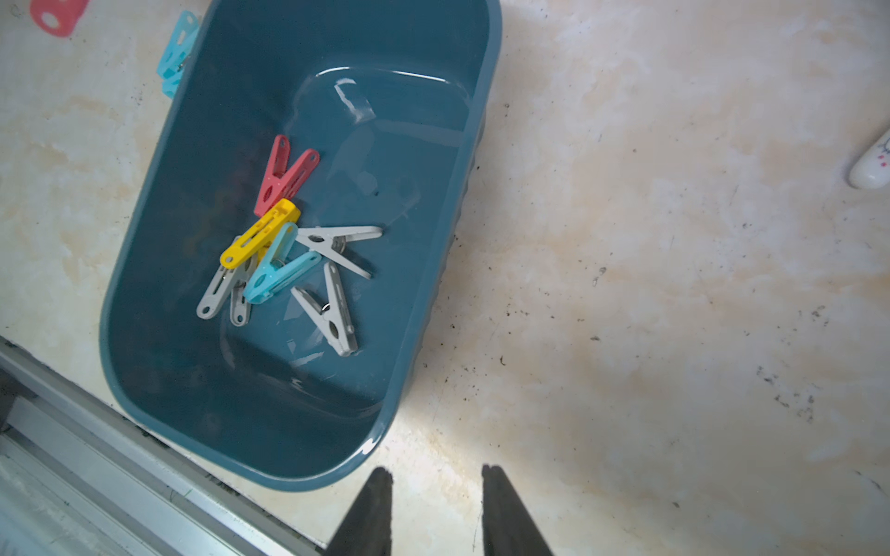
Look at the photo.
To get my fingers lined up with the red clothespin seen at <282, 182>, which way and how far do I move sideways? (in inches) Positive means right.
-4.2
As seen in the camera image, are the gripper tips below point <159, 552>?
no
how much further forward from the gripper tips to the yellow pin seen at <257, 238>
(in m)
0.125
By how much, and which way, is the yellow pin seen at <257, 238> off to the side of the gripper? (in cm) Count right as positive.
-11.6
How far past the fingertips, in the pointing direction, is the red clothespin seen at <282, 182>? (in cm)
15.3
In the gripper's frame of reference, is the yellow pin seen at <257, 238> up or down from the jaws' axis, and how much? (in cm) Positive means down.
-2.7
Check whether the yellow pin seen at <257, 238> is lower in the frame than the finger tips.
no
